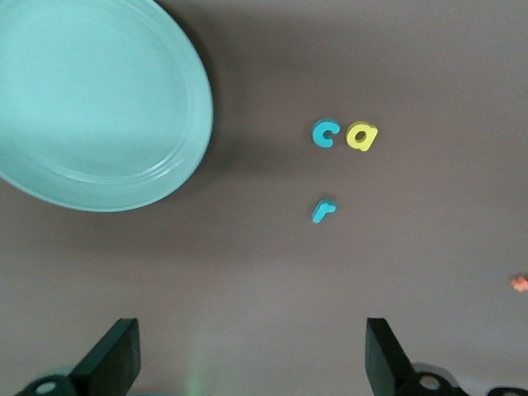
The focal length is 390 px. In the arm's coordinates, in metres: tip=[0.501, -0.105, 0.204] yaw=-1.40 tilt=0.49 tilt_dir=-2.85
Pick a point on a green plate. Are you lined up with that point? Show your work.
Green plate: pixel (85, 103)
Going straight down, the gripper lands at: (249, 122)
Error right in the picture ≈ -0.132 m
Error up in the picture ≈ 0.025 m
Picture right, in the arm's axes = (cos(yaw), sin(yaw)) = (cos(-1.40), sin(-1.40)) = (0.170, -0.985)
Picture up, in the arm's axes = (-sin(yaw), cos(yaw)) = (0.985, 0.170)
Move = error right × picture right + error up × picture up = -0.132 × (0.170, -0.985) + 0.025 × (0.985, 0.170) = (0.002, 0.134) m
Target = tip + move = (0.501, -0.105) + (0.002, 0.134) = (0.503, 0.029) m
Length of the move = √(0.002² + 0.134²) = 0.134 m
Lined up (within 0.02 m)? 0.134 ≥ 0.02, so no
